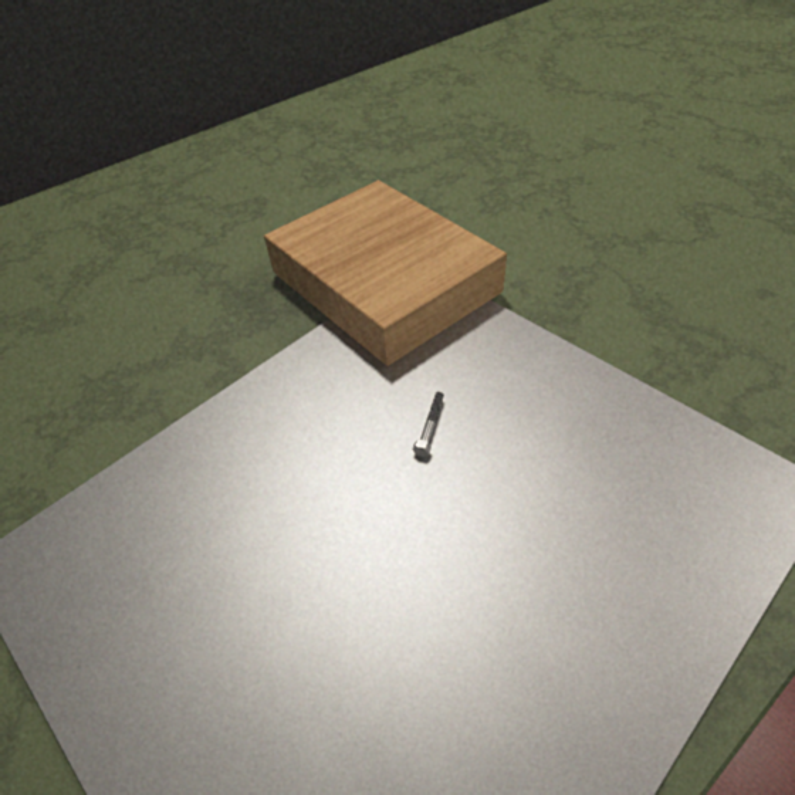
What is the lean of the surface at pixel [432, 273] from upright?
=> 90 deg.
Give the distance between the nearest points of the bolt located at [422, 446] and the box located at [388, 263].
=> 1.6 in.
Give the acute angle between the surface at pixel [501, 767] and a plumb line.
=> 90 deg.
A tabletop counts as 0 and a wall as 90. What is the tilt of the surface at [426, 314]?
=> 90 deg.
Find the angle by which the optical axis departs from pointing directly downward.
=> 41 deg.
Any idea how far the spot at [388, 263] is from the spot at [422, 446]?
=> 5.6 in.
